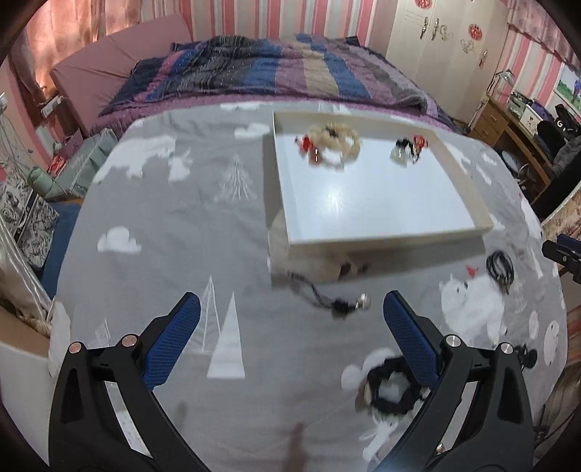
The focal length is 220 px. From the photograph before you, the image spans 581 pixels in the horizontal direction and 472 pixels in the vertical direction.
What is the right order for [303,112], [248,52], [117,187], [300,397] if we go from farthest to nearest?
[248,52]
[303,112]
[117,187]
[300,397]

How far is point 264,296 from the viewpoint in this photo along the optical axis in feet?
0.681

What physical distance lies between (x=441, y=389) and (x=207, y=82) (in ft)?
4.314

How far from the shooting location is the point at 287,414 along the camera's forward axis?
0.150 meters

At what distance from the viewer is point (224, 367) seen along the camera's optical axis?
16.8cm

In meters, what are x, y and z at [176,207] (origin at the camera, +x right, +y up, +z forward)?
(-0.140, 0.030, 0.252)

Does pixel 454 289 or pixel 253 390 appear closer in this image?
pixel 253 390

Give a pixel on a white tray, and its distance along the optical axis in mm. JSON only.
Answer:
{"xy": [384, 225], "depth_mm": 261}

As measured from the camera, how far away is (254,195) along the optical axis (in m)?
0.269

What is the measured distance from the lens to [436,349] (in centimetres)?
6.2

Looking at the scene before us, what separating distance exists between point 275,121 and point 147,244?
26.3 cm

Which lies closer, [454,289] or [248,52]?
[454,289]

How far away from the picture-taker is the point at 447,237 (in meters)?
0.240

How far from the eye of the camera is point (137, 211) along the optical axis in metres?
0.243

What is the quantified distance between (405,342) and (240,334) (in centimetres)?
14.9

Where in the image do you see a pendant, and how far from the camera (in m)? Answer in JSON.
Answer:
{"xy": [342, 305], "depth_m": 0.203}

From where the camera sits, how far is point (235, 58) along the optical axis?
1.192 metres

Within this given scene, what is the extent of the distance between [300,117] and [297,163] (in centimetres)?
9.3

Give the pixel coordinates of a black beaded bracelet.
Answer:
(390,386)

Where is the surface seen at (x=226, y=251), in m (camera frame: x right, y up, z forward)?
(-0.067, -0.020, 0.229)
